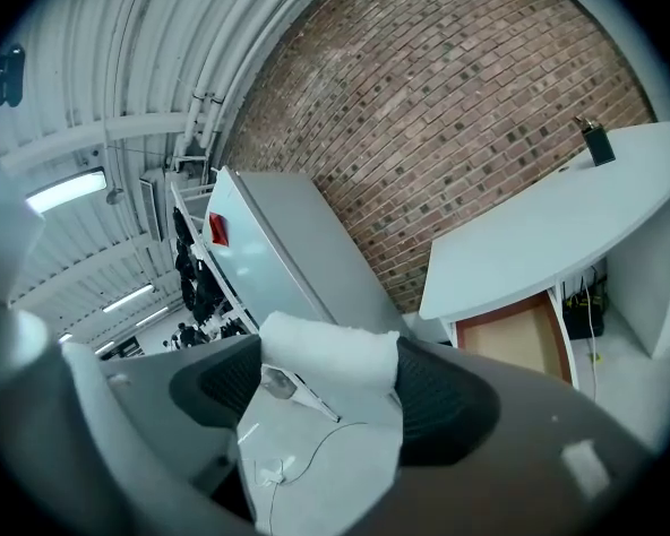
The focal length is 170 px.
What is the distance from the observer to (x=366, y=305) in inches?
32.80

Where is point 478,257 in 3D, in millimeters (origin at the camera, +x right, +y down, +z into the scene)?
(448, -26, 448)

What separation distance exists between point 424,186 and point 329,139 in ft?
2.023

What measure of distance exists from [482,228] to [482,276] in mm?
335

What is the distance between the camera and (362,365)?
0.079 meters

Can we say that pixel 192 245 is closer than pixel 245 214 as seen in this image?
No

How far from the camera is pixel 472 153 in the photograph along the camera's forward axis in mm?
565

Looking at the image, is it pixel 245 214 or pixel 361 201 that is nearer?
pixel 245 214

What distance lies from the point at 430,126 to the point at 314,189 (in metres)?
0.718

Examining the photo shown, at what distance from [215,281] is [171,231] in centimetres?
211.8

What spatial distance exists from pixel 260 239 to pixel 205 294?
73.6 cm

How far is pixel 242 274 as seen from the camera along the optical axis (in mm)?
749

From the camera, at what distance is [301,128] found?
904 millimetres

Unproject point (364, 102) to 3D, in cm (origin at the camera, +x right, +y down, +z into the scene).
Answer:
(17.4, -88.1, 67.0)

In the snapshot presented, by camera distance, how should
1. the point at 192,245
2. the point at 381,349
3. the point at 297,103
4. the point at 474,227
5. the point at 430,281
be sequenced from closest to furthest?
the point at 381,349
the point at 430,281
the point at 474,227
the point at 297,103
the point at 192,245

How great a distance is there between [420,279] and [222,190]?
113.4 cm

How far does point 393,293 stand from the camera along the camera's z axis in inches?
44.19

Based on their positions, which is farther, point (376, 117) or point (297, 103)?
point (297, 103)

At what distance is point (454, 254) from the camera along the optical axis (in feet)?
1.857

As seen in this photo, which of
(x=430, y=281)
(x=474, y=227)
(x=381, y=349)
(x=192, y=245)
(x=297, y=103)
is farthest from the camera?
(x=192, y=245)

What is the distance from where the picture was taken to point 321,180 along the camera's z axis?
1016mm

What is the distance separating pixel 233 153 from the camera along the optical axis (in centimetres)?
130.9

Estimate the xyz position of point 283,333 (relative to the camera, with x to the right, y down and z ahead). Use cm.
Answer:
(-2.8, 3.6, 8.9)
